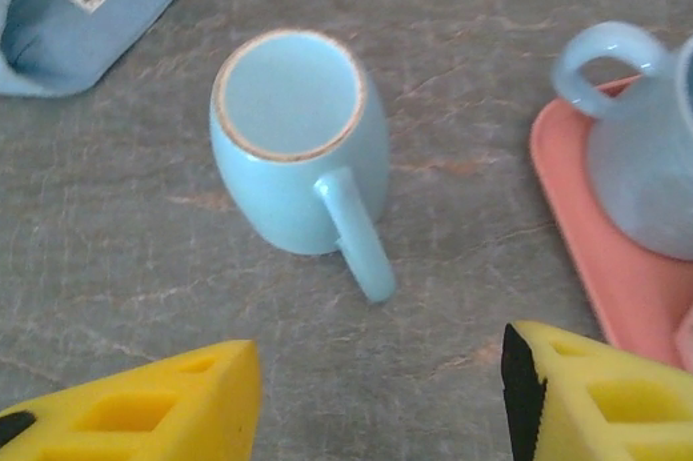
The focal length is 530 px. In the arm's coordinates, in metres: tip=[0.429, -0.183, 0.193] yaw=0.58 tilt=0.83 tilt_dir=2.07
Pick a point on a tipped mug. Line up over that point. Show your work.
Tipped mug: at (303, 137)
Where the gripper would land: (354, 362)
Error right in the image ≈ -0.021 m
Error up in the image ≈ 0.074 m
Image right, in the arm's axes = (cos(yaw), sin(yaw)) = (cos(0.58), sin(0.58)) = (0.836, 0.548)
Image up, in the arm's axes = (-sin(yaw), cos(yaw)) = (-0.548, 0.836)
Move = error right × image right + error up × image up = -0.021 × (0.836, 0.548) + 0.074 × (-0.548, 0.836) = (-0.058, 0.050) m
Target = tip + move = (0.429, -0.183) + (-0.058, 0.050) = (0.371, -0.133) m
Length of the move = √((-0.058)² + 0.050²) = 0.077 m
Lined up already (within 0.02 m)? 0.077 ≥ 0.02, so no
